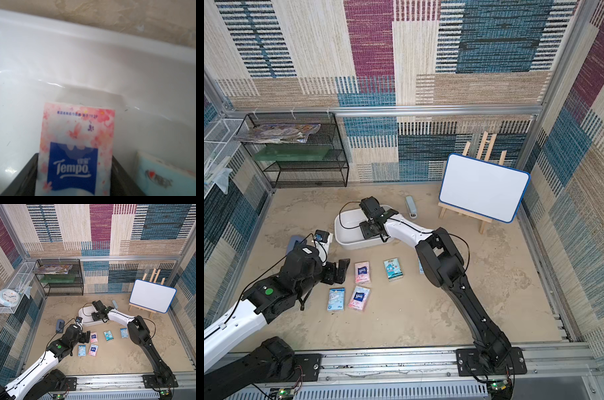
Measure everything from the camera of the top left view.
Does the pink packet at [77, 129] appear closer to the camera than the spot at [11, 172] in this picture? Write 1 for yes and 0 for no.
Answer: 1
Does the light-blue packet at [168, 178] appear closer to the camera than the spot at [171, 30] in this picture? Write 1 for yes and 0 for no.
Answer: 1
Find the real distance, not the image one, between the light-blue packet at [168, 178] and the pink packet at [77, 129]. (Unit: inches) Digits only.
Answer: 2.7
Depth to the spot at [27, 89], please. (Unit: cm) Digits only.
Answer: 9.5
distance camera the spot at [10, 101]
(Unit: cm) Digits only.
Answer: 9.2
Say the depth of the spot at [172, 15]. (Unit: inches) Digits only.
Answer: 5.3
